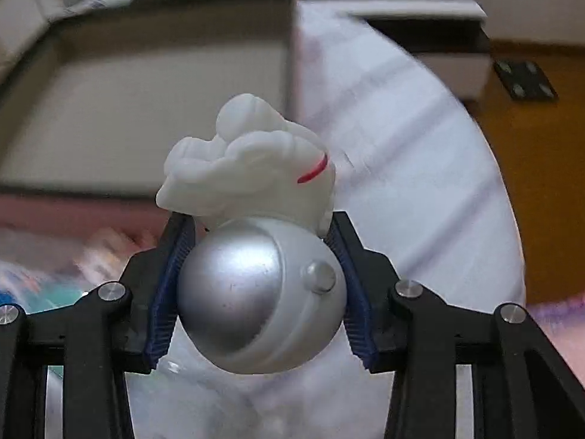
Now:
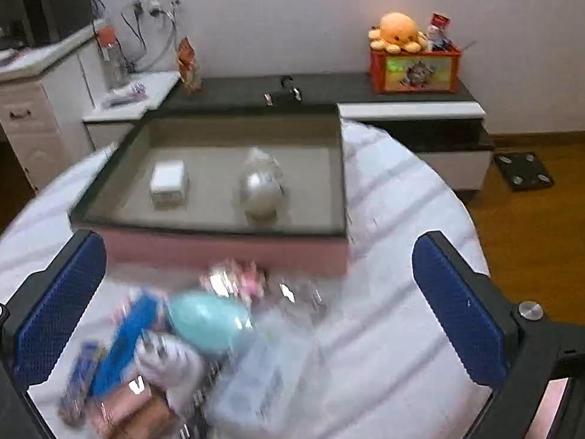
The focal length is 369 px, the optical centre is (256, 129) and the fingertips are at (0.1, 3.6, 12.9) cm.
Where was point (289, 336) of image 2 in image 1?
[171, 382]
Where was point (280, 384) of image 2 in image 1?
out of view
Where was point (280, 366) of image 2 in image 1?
[163, 435]
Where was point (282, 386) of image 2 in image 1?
out of view
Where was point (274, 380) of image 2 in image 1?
out of view
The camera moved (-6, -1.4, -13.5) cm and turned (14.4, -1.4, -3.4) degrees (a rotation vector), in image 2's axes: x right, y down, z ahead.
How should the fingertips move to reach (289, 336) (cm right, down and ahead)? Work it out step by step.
Same point in image 1: (171, 382)
Lens distortion: large, but it has little effect on this depth
Without the rotation = (171, 382) rotated by (-14.4, 1.4, 3.4) degrees = (139, 541)
Shift in y = 541 - 336 = 205 px
Pixels from centre = 541 - 129 = 412 px
Depth = (focal length × move down - pixels from centre × move ahead) / shift = (369 × (-1.4) - 412 × (-13.5)) / 205 = (-516.6 - (-5562)) / 205 = 5045.4 / 205 = 24.6 cm
Right of the camera ≈ 2.5 cm
Down from the camera ≈ 15.6 cm
From the fingertips = (right, down, depth) - fingertips = (2.5, 15.6, 24.6) - (0.1, 3.6, 12.9) = (2.4, 12.0, 11.7) cm
Between the fingers? no
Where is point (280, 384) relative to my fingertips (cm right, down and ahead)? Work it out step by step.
Same point in image 1: out of view, so can't triangulate
Depth ≈ 20.3 cm
Right of the camera ≈ 1.6 cm
Down from the camera ≈ 17.0 cm
From the fingertips = (right, down, depth) - fingertips = (1.6, 17.0, 20.3) - (0.1, 3.6, 12.9) = (1.5, 13.4, 7.4) cm
Between the fingers? no
